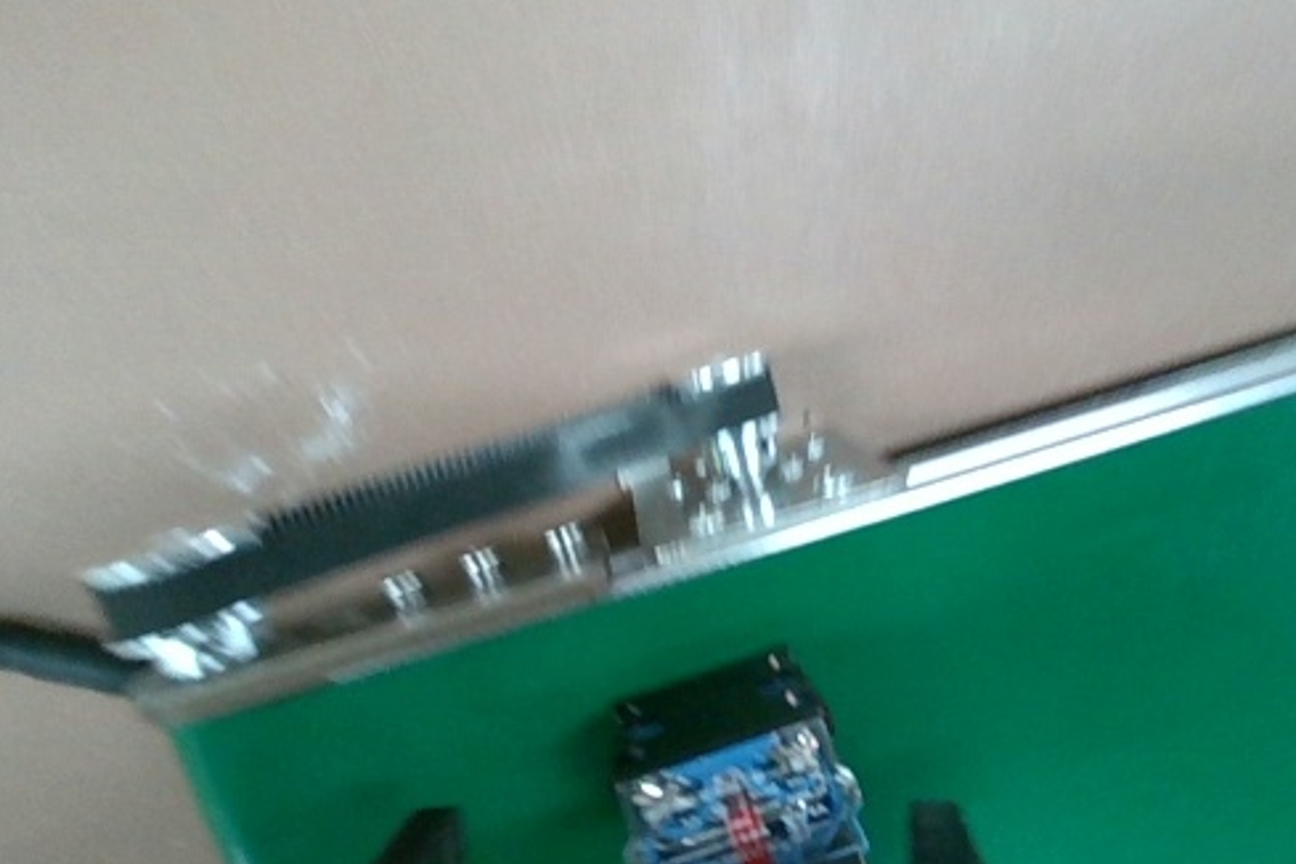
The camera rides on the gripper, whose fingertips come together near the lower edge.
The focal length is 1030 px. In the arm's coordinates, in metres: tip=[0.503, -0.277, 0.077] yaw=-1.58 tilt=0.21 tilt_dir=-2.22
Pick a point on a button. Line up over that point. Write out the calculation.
Button: at (748, 833)
Where the gripper would land: (688, 847)
Offset right in the image ≈ 0.010 m
Offset up in the image ≈ 0.003 m
Image right, in the arm's axes = (cos(yaw), sin(yaw)) = (cos(-1.58), sin(-1.58)) = (-0.009, -1.000)
Image up, in the arm's axes = (-sin(yaw), cos(yaw)) = (1.000, -0.009)
Move = offset right · image right + offset up · image up = 0.010 · (-0.009, -1.000) + 0.003 · (1.000, -0.009) = (0.003, -0.010) m
Goal = tip + move = (0.503, -0.277) + (0.003, -0.010) = (0.506, -0.287) m
Length of the move = √(0.003² + (-0.010)²) = 0.010 m
Lined up to begin with (within 0.02 m)? 0.010 < 0.02, so yes
